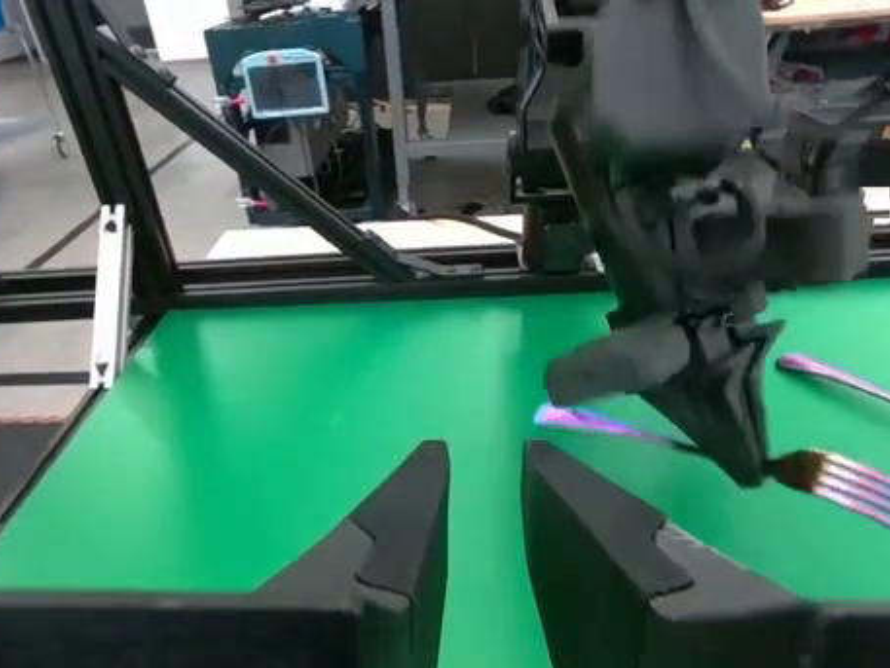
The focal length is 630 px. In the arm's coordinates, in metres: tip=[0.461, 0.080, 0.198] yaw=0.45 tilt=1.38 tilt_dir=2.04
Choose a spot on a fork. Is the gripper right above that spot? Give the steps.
Fork: pixel (818, 474)
Where the gripper would land: below the image
Offset right in the image ≈ 0.149 m
Offset up in the image ≈ 0.127 m
Image right, in the arm's axes = (cos(yaw), sin(yaw)) = (cos(0.45), sin(0.45)) = (0.900, 0.435)
Image up, in the arm's axes = (-sin(yaw), cos(yaw)) = (-0.435, 0.900)
Move = offset right × image right + offset up × image up = 0.149 × (0.900, 0.435) + 0.127 × (-0.435, 0.900) = (0.079, 0.179) m
Target = tip + move = (0.461, 0.080) + (0.079, 0.179) = (0.540, 0.259) m
Length of the move = √(0.079² + 0.179²) = 0.196 m
Lined up (within 0.02 m)? 0.196 ≥ 0.02, so no
